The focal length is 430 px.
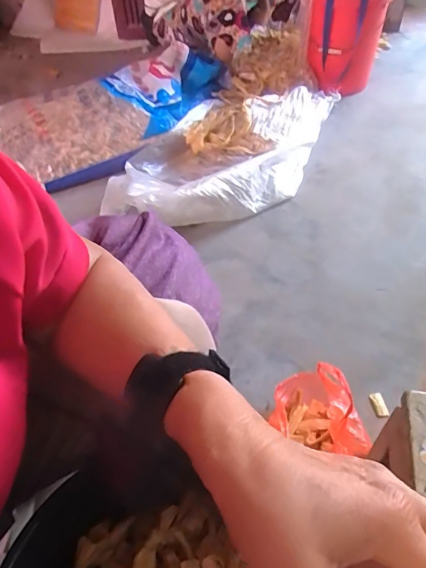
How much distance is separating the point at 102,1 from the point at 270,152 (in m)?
1.32

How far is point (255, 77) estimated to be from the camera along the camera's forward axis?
1449 millimetres

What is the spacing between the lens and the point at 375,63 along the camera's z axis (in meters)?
1.62

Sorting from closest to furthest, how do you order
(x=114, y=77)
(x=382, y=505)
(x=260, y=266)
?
(x=382, y=505)
(x=260, y=266)
(x=114, y=77)

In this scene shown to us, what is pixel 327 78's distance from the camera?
58.48 inches

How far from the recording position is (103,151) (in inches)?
47.85

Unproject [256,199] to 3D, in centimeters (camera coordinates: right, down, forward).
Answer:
(11.0, -21.5, 109.2)

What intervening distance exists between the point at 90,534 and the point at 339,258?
2.488 ft

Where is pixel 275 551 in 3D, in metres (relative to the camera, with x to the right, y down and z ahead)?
(0.026, 0.111, 0.178)

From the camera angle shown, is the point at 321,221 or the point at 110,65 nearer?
the point at 321,221

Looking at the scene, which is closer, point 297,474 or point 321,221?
point 297,474

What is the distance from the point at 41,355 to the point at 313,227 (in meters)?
0.83

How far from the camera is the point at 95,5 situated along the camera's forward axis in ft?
6.40

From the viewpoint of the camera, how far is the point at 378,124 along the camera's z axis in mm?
1347

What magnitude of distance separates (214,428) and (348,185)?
108.1 centimetres

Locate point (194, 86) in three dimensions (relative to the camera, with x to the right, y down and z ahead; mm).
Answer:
(-59, -635, 1379)

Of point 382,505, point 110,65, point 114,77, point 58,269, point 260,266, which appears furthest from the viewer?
point 110,65

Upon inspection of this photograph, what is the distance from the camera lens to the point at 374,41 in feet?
4.68

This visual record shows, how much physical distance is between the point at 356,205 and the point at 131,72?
784 millimetres

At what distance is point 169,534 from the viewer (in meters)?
0.42

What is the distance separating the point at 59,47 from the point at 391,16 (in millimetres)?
1461

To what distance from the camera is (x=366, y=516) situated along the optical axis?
17.8 centimetres

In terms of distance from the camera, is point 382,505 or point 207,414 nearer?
point 382,505
